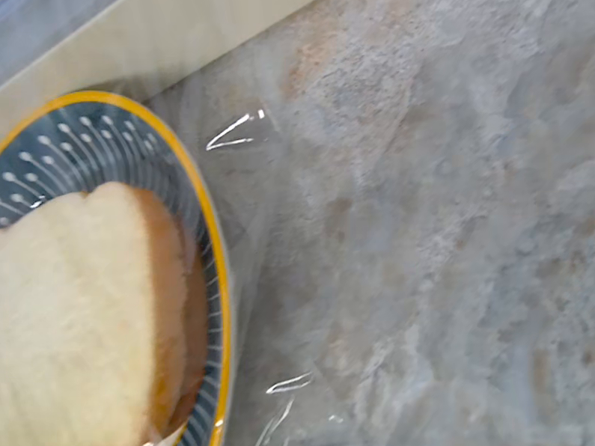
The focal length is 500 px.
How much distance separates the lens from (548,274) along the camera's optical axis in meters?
0.154

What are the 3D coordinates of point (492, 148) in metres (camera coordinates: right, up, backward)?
(0.069, 0.025, -0.169)

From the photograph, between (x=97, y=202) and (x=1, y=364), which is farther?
(x=1, y=364)

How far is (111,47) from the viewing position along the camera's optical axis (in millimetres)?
230

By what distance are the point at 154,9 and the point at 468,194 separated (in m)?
0.144

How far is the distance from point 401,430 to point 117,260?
0.120 m

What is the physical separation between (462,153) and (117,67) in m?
0.162

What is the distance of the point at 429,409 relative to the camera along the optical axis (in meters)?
0.172

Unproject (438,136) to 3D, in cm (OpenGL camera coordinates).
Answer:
(5.3, 3.0, -18.1)

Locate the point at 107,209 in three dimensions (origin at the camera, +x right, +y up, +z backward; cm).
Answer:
(-7.3, 0.5, -21.1)

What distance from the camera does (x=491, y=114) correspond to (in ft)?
0.560

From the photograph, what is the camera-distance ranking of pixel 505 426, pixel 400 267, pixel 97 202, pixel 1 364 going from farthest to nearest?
pixel 1 364 → pixel 97 202 → pixel 400 267 → pixel 505 426

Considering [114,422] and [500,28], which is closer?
[500,28]

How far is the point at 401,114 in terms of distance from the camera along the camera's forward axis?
19.0 centimetres

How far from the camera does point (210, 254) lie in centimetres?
19.2

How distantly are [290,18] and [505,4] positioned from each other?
0.097m

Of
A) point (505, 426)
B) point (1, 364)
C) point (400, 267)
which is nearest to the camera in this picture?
point (505, 426)

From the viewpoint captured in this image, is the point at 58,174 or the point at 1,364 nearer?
the point at 1,364

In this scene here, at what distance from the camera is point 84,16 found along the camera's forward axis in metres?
0.216

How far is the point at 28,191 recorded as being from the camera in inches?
11.09

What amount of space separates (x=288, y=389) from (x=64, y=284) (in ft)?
0.322

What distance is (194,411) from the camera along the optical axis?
19.0 cm

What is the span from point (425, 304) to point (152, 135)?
12.8cm
